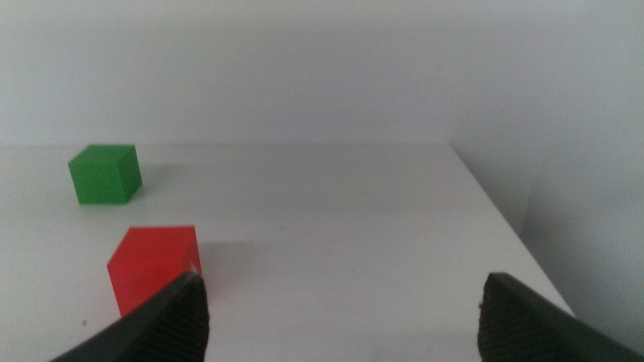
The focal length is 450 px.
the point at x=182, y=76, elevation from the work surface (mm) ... 84
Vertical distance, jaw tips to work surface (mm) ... 170
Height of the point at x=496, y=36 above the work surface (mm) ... 154
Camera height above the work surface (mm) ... 253
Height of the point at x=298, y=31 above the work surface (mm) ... 150
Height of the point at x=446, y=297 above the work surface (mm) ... 0
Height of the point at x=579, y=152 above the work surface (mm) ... 24
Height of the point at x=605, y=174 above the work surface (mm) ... 19
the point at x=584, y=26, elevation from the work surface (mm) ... 173
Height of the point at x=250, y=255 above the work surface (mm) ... 0
